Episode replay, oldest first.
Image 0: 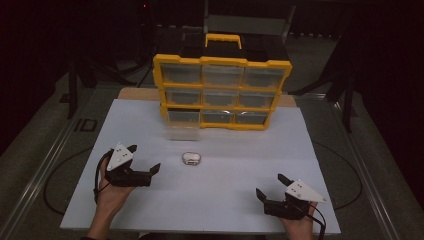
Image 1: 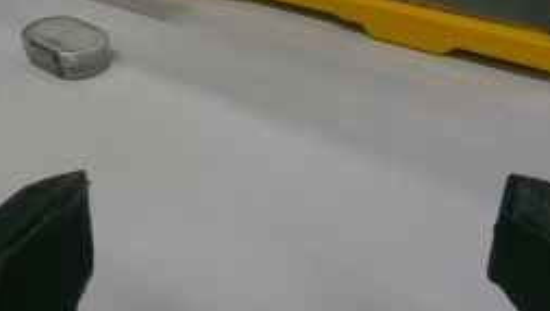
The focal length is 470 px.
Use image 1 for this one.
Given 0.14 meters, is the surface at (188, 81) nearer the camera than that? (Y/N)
N
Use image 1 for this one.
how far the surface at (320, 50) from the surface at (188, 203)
0.160 meters
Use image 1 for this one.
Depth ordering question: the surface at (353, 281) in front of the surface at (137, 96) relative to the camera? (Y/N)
Y
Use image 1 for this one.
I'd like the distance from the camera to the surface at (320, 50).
0.324 meters
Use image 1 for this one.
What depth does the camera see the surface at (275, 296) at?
0.178 meters
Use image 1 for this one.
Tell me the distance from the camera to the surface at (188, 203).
0.214 meters
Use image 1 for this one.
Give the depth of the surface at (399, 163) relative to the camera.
0.238 meters
